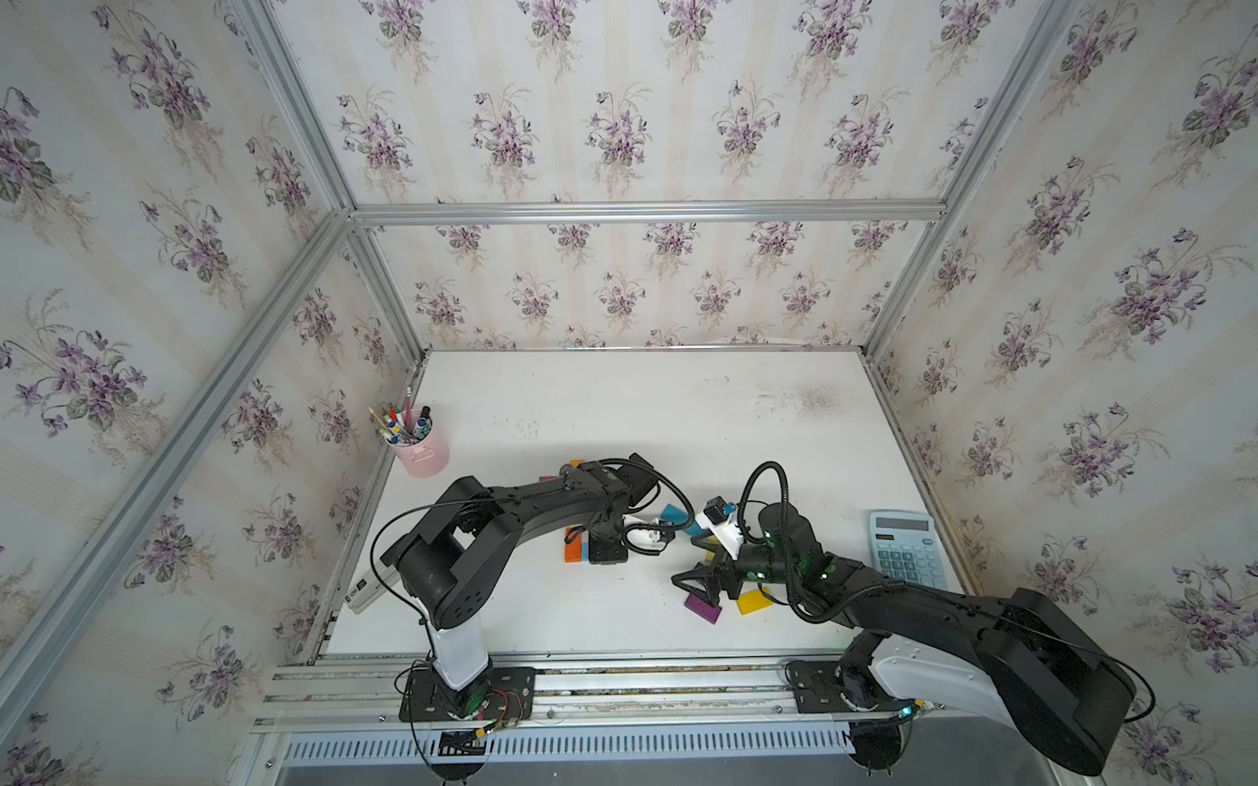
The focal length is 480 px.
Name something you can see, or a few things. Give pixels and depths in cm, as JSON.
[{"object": "pink pen cup", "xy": [428, 456], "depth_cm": 94.9}, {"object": "pens in cup", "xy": [409, 426], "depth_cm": 97.0}, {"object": "aluminium front rail", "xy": [569, 688], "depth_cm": 76.4}]
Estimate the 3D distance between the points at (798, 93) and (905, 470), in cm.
77.5
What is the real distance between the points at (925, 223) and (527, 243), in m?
0.85
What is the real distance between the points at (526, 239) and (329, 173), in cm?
37.4
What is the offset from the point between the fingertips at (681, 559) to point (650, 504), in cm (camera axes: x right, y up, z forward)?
-5.2, 9.7, -1.8
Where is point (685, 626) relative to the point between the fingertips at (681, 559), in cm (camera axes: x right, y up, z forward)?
0.8, -12.1, 1.5
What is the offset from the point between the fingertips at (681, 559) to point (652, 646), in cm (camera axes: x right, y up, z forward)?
-4.8, -14.2, -1.0
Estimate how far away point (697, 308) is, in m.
1.20
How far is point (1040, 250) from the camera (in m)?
0.79
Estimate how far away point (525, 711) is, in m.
0.73
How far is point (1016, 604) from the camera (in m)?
0.47
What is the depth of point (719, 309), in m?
1.21
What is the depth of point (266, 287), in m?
0.77
